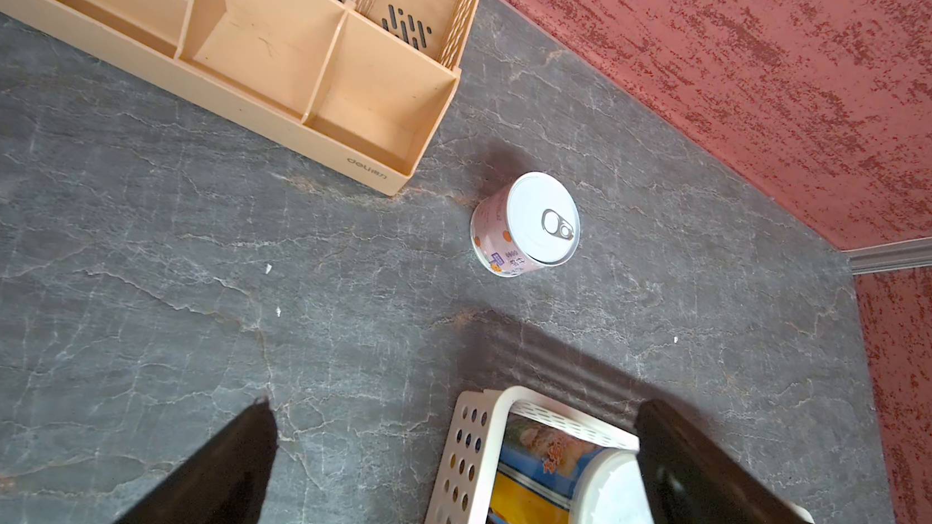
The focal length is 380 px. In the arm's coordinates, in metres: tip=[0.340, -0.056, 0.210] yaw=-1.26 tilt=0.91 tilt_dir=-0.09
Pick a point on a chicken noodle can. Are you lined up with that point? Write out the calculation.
Chicken noodle can: pixel (524, 222)
Where the gripper would land if it went straight down: (327, 376)
Offset right in the image ≈ 0.132 m
Offset up in the image ≈ 0.107 m
Image right, in the arm's axes = (cos(yaw), sin(yaw)) = (cos(-1.26), sin(-1.26)) = (0.306, -0.952)
Image up, in the arm's axes = (-sin(yaw), cos(yaw)) = (0.952, 0.306)
Move = offset right * image right + offset up * image up = 0.132 * (0.306, -0.952) + 0.107 * (0.952, 0.306) = (0.142, -0.093) m
New position = tip + move = (0.340, -0.056) + (0.142, -0.093) = (0.482, -0.149) m
Length of the move = sqrt(0.142^2 + (-0.093)^2) = 0.170 m
Lined up (within 0.02 m)? 0.170 >= 0.02, so no
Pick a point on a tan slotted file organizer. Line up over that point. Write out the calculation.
Tan slotted file organizer: pixel (294, 13)
Where the gripper would land if it went straight down: (327, 376)
Offset right in the image ≈ -0.055 m
Offset up in the image ≈ 0.214 m
Image right, in the arm's axes = (cos(yaw), sin(yaw)) = (cos(-1.26), sin(-1.26)) = (0.306, -0.952)
Image up, in the arm's axes = (-sin(yaw), cos(yaw)) = (0.952, 0.306)
Move = offset right * image right + offset up * image up = -0.055 * (0.306, -0.952) + 0.214 * (0.952, 0.306) = (0.187, 0.118) m
New position = tip + move = (0.340, -0.056) + (0.187, 0.118) = (0.527, 0.062) m
Length of the move = sqrt(0.187^2 + 0.118^2) = 0.221 m
Lined up before moving (within 0.02 m)? 0.221 >= 0.02, so no
